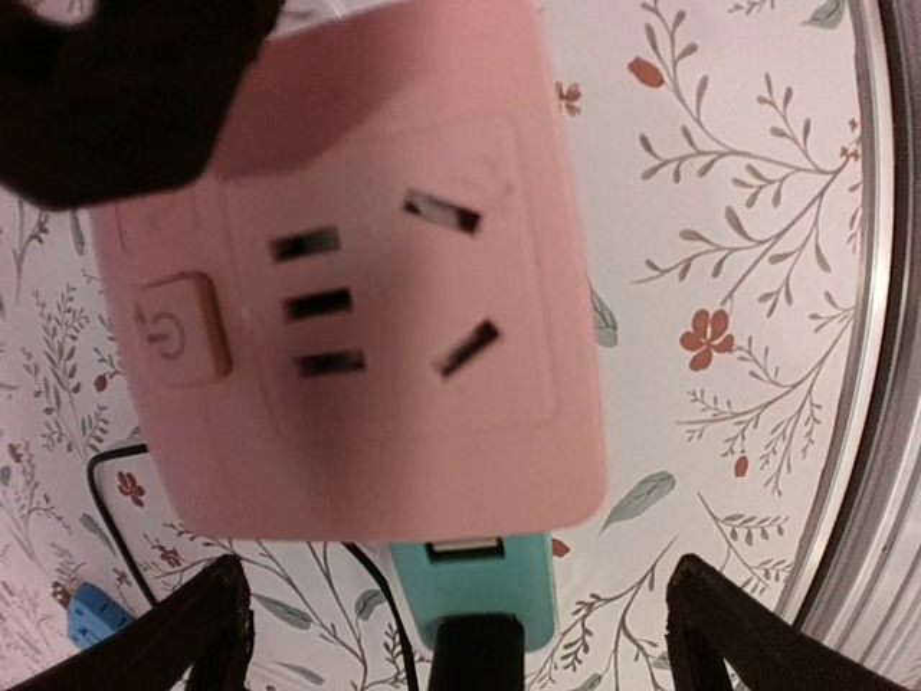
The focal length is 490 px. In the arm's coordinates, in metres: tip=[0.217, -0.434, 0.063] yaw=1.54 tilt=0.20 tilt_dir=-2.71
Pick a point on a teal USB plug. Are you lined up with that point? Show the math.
Teal USB plug: at (475, 583)
Where the gripper would land: (457, 592)
Gap right in the picture ~ 0.004 m
Gap up in the picture ~ 0.017 m
Picture right, in the arm's axes = (cos(yaw), sin(yaw)) = (cos(1.54), sin(1.54)) = (0.031, 1.000)
Picture up, in the arm's axes = (-sin(yaw), cos(yaw)) = (-1.000, 0.031)
Move = gap right * picture right + gap up * picture up = 0.004 * (0.031, 1.000) + 0.017 * (-1.000, 0.031) = (-0.017, 0.005) m
New position = tip + move = (0.217, -0.434) + (-0.017, 0.005) = (0.200, -0.429) m
Length of the move = sqrt((-0.017)**2 + 0.005**2) = 0.018 m
Lined up (within 0.02 m)? 0.018 < 0.02, so yes
